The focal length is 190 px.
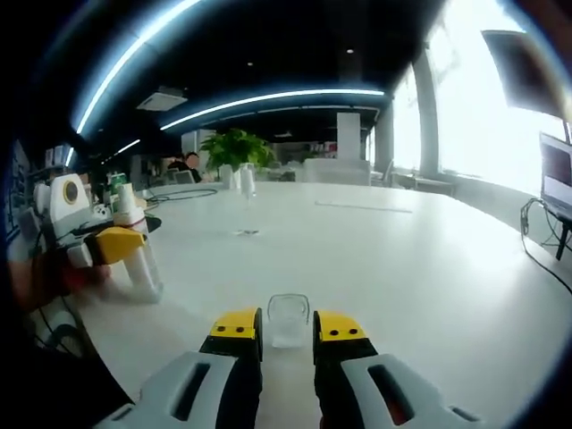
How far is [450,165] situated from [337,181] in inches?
52.63

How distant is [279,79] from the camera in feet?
9.53

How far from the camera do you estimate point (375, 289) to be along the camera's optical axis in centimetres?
17.5

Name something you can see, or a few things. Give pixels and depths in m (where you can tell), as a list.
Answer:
- clear cover (287, 318)
- white table (429, 278): 0.180 m

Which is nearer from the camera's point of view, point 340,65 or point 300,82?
point 340,65

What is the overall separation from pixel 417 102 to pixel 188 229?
311.1 centimetres

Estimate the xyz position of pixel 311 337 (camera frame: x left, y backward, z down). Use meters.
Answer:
(-0.012, -0.121, 0.086)

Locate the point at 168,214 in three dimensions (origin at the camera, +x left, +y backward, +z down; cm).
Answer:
(37.8, -47.7, -2.1)

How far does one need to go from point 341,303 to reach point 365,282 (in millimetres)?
46

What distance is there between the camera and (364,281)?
19.2 centimetres

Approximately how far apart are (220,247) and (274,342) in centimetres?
19.3

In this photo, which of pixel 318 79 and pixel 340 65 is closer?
pixel 340 65

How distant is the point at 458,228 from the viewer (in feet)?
1.14

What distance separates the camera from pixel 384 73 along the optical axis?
2.45 metres

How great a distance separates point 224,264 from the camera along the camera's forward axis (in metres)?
0.22

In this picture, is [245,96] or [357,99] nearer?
[245,96]

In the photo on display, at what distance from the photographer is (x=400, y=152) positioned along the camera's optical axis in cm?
299.2

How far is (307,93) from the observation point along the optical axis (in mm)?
3388
